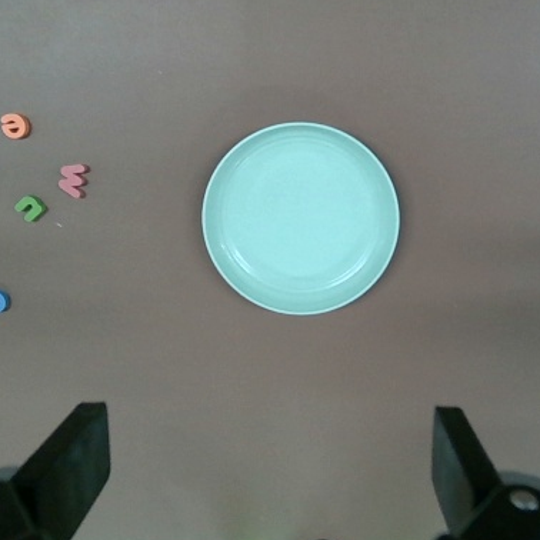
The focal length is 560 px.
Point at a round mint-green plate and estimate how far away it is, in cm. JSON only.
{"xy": [300, 219], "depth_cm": 57.7}
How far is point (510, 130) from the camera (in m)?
0.556
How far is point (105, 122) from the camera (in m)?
0.569
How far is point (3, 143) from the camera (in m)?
0.577
